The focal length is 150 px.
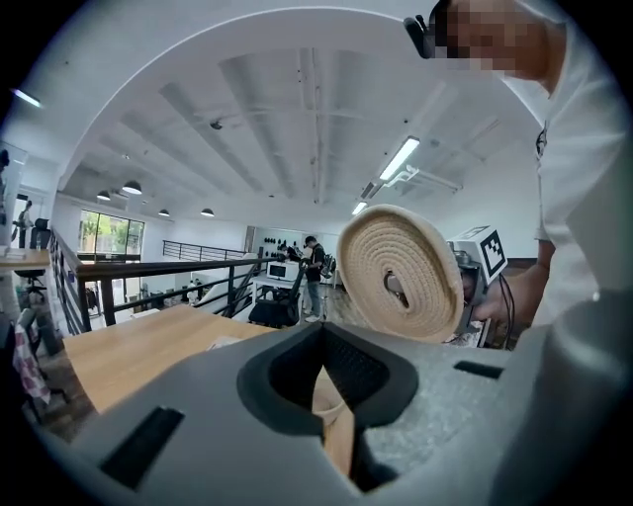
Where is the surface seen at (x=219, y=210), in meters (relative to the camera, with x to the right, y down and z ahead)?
(-4.293, -1.746, 5.656)

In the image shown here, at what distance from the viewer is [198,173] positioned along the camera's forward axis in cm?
401.5

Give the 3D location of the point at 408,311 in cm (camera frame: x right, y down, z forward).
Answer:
(11.2, 7.6, 16.2)

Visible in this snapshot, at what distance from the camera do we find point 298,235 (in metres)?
6.29

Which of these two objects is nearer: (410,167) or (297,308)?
(297,308)

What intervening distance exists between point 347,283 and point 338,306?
141.65 inches

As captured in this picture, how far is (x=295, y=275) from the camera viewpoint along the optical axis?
2.22 meters

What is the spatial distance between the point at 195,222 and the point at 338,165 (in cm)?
646.0

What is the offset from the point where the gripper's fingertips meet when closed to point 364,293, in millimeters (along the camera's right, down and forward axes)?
(61, 11, 107)

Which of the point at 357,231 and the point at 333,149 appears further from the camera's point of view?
the point at 333,149

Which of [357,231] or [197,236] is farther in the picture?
[197,236]

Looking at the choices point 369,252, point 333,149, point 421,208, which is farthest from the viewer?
point 421,208

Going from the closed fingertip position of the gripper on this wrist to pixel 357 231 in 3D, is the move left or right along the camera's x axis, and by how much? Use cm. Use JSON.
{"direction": "right", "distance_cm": 4.2}

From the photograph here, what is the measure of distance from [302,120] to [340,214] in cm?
408.3

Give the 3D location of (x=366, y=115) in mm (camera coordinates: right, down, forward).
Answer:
(756, -2156, 1840)

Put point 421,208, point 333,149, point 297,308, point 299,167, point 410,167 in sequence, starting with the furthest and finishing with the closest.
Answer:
point 299,167 → point 421,208 → point 333,149 → point 410,167 → point 297,308

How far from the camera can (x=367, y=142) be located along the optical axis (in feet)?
8.08

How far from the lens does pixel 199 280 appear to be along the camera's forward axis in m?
6.30

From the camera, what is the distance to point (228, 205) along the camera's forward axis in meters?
5.69

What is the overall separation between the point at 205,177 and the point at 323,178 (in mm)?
4284

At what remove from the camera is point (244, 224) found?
19.083 feet

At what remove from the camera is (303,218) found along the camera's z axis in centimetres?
597.1

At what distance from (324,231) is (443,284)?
19.539ft

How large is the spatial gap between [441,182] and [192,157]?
21.049ft

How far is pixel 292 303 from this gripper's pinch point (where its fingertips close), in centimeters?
167.0

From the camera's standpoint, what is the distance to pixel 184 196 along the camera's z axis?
536.7 cm

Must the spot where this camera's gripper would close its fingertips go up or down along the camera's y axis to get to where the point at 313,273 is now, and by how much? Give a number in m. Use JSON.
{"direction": "down", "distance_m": 0.351}
